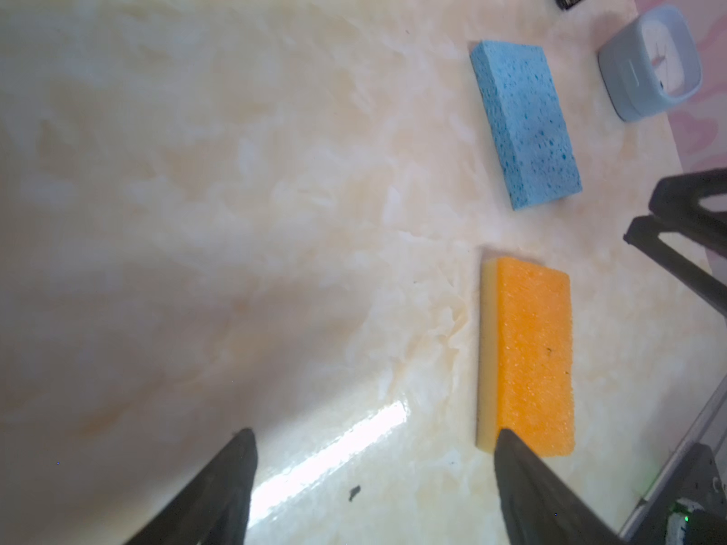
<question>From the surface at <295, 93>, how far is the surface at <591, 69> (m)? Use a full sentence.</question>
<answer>Between the surface at <295, 93> and the surface at <591, 69>, the distance is 0.329 metres.</answer>
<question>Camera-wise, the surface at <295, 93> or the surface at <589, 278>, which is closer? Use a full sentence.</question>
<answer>Comparing how far the surface at <295, 93> and the surface at <589, 278> are from the camera, the nearer is the surface at <295, 93>.</answer>
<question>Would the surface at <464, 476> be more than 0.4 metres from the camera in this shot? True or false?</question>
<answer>false</answer>
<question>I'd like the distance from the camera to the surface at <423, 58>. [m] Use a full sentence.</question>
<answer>The range from the camera to the surface at <423, 58> is 0.213 metres.</answer>
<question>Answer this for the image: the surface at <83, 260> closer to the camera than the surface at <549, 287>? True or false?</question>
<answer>true</answer>
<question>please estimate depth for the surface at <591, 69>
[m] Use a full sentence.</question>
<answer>Relative to the camera, the surface at <591, 69> sits at a depth of 0.311 metres.</answer>
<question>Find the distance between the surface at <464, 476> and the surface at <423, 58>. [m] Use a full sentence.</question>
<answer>The segment joining the surface at <464, 476> and the surface at <423, 58> has a length of 0.260 metres.</answer>
